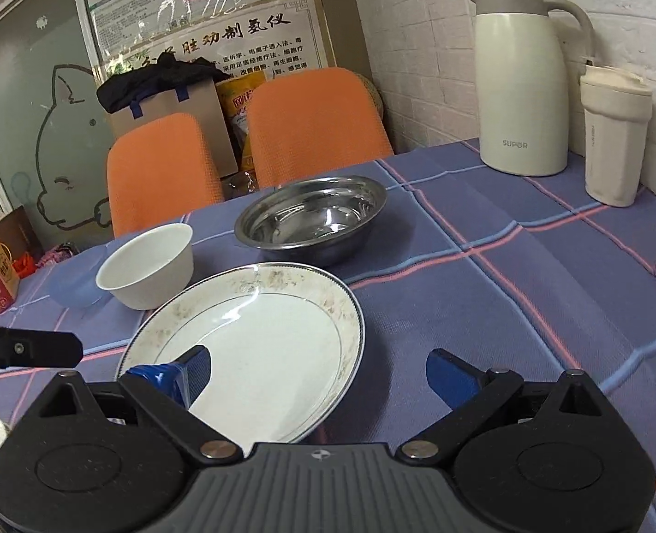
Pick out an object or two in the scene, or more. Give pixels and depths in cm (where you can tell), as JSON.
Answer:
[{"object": "large white plate", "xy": [272, 329], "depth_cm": 24.5}, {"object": "steel bowl", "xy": [314, 219], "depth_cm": 34.4}, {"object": "tumbler", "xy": [614, 136]}, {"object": "white bowl", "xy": [148, 265]}, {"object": "blue plastic bowl", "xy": [72, 288], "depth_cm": 39.0}, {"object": "cream thermos jug", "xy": [521, 85], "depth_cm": 31.7}]

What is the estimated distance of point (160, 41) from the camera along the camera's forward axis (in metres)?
1.010

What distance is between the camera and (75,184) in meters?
1.260

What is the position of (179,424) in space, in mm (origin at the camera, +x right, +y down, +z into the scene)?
(-31, 33, 62)

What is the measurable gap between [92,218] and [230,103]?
89.3 cm

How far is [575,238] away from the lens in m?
0.256

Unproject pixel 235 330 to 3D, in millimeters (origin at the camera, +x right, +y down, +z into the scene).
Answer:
(-70, 49, 253)

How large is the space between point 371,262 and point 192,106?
3.405ft

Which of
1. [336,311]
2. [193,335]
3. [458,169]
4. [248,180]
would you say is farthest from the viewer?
[248,180]

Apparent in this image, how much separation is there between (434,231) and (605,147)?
0.217 m

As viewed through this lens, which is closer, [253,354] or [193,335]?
[253,354]

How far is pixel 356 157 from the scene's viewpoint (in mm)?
904

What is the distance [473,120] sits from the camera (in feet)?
2.149

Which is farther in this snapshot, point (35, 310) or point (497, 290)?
point (35, 310)

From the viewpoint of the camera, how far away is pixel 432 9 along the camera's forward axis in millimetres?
602

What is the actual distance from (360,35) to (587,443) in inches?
56.66

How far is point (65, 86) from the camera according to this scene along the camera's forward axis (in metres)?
1.014

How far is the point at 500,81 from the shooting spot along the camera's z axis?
0.334 meters
